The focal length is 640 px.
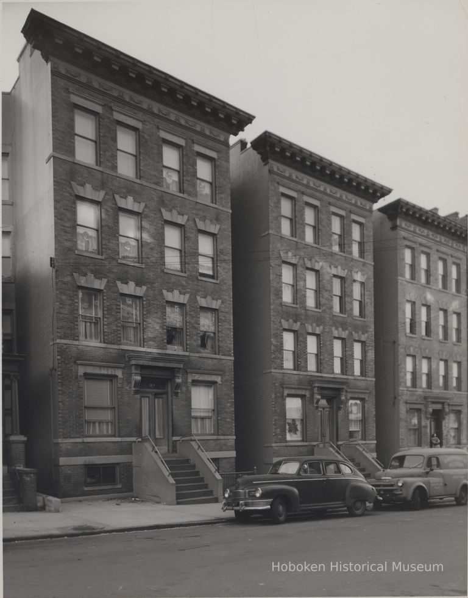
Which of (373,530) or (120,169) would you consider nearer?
(373,530)

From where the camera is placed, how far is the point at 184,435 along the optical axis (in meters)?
24.4

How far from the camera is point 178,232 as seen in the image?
25547 millimetres

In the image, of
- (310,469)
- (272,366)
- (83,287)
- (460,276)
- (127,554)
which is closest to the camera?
(127,554)

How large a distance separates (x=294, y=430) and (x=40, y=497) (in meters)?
13.1

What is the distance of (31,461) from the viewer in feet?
73.9

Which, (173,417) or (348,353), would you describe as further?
(348,353)

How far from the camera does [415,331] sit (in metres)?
35.7

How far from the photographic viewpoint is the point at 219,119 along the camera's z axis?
27062 mm

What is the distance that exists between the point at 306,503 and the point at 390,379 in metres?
18.4

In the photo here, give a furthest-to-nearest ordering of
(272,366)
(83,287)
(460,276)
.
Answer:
(460,276) → (272,366) → (83,287)

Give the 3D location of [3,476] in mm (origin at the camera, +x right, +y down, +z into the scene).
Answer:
(-6841, 5274, 19125)

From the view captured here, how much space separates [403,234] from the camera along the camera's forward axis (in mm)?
35750

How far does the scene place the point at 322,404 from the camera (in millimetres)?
30781

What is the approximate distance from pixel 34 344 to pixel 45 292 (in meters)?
2.06

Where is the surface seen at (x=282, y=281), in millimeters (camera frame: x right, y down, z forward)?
(2225, -812, 29531)

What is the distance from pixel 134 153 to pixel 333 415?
15.9 metres

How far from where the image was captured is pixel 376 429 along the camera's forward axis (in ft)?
116

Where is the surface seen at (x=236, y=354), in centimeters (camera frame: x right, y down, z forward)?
(13, 260, 3017)

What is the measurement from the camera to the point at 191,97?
2555 centimetres

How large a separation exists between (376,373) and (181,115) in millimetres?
18012

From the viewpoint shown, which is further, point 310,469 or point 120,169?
point 120,169

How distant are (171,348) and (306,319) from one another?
8.17 meters
